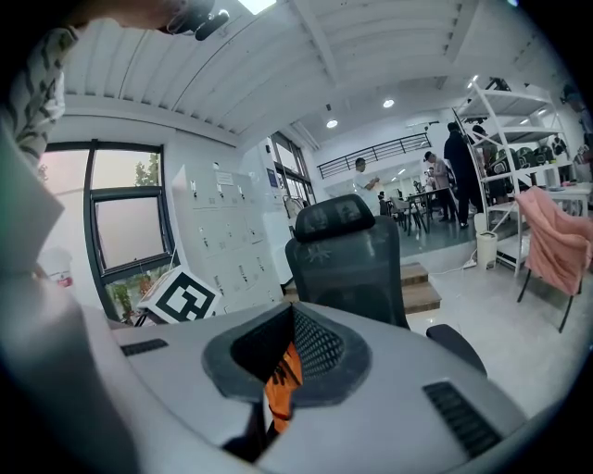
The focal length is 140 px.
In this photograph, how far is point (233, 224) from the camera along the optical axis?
1400mm

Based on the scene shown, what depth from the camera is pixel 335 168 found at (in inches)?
189.84

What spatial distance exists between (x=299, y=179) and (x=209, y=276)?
4.481m

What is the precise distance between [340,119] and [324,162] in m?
1.628

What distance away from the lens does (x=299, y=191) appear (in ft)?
15.522

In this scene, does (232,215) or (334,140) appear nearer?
(232,215)

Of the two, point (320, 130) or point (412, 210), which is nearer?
point (412, 210)

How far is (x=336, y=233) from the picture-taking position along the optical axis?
0.603 metres

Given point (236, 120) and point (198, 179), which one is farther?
point (236, 120)

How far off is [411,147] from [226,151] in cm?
576.8

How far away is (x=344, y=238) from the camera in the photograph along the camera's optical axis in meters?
0.591

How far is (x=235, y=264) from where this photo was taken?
1326 mm

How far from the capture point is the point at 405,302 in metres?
0.997

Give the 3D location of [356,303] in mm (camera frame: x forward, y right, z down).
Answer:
(518, 253, 286)

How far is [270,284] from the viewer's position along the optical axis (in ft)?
5.512

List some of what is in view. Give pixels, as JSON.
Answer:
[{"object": "orange cloth", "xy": [281, 384]}]

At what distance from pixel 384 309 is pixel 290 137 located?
18.276 ft

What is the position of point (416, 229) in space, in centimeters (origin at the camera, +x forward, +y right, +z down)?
(254.9, 270.9, -11.6)
